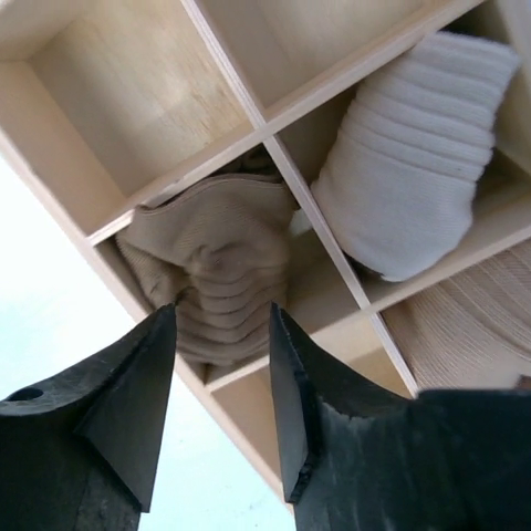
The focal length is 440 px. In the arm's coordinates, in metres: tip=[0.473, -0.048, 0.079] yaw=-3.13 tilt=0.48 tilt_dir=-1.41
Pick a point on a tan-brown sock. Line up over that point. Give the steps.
Tan-brown sock: pixel (206, 259)
Going straight down, the gripper lands at: (225, 298)
Gap right in the picture ≈ -0.007 m
Gap up in the picture ≈ 0.015 m
Picture right, in the arm's axes = (cos(yaw), sin(yaw)) = (cos(-3.13), sin(-3.13)) = (-1.000, -0.012)
Picture up, in the arm's axes = (-sin(yaw), cos(yaw)) = (0.012, -1.000)
Move = gap right × picture right + gap up × picture up = -0.007 × (-1.000, -0.012) + 0.015 × (0.012, -1.000) = (0.007, -0.015) m
New position = tip + move = (0.473, -0.048) + (0.007, -0.015) = (0.480, -0.063) m
Distance to move = √(0.007² + (-0.015)²) = 0.017 m
Already lined up (within 0.02 m)? 0.017 < 0.02, so yes
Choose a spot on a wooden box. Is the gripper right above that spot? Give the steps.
Wooden box: pixel (8, 122)
Going straight down, the gripper lands at: (225, 298)
Gap right in the picture ≈ -0.074 m
Gap up in the picture ≈ 0.062 m
Picture right, in the arm's axes = (cos(yaw), sin(yaw)) = (cos(-3.13), sin(-3.13)) = (-1.000, -0.012)
Picture up, in the arm's axes = (-sin(yaw), cos(yaw)) = (0.012, -1.000)
Move = gap right × picture right + gap up × picture up = -0.074 × (-1.000, -0.012) + 0.062 × (0.012, -1.000) = (0.075, -0.061) m
New position = tip + move = (0.473, -0.048) + (0.075, -0.061) = (0.548, -0.109) m
Distance to move = √(0.075² + (-0.061)²) = 0.097 m
Lined up (within 0.02 m)? 0.097 ≥ 0.02, so no
